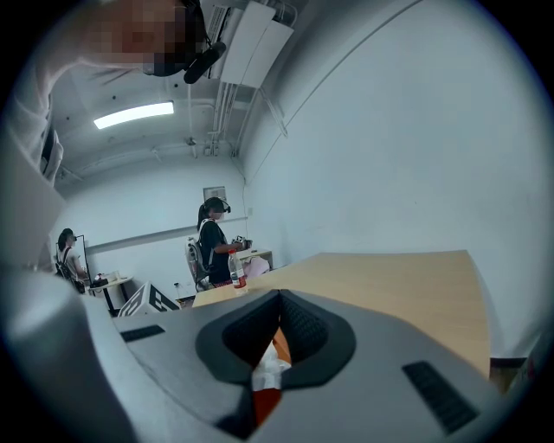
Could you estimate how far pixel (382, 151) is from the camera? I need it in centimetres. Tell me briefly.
Pixel (382, 151) has a depth from the camera of 56.7 centimeters.
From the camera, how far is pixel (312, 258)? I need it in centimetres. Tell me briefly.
Relative to the camera, pixel (312, 258) sits at a depth of 101.2 centimeters.
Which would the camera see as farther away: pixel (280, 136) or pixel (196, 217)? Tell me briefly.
Comparing pixel (280, 136) with pixel (196, 217), the object at greater depth is pixel (196, 217).
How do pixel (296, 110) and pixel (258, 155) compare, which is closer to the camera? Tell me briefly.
Comparing how far pixel (296, 110) and pixel (258, 155) are from the camera, the nearer is pixel (296, 110).
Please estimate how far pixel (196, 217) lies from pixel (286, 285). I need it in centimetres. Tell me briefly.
Pixel (286, 285) lies at a distance from pixel (196, 217) of about 242.3 centimeters.
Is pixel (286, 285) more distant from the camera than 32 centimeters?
yes
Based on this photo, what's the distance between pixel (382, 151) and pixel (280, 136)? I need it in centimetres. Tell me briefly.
The segment joining pixel (382, 151) and pixel (280, 136) has a length of 116.9 centimeters.
